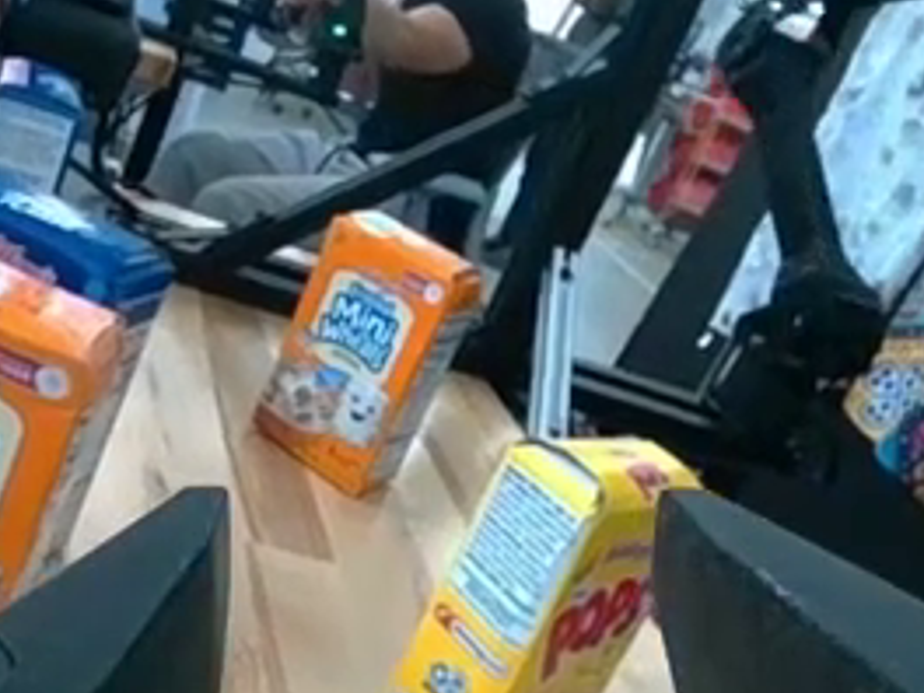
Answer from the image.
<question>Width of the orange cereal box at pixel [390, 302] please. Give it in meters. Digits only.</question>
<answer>0.079</answer>
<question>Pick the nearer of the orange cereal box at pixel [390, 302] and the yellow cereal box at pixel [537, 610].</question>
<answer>yellow cereal box</answer>
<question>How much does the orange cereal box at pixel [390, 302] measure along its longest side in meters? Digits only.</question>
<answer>0.132</answer>
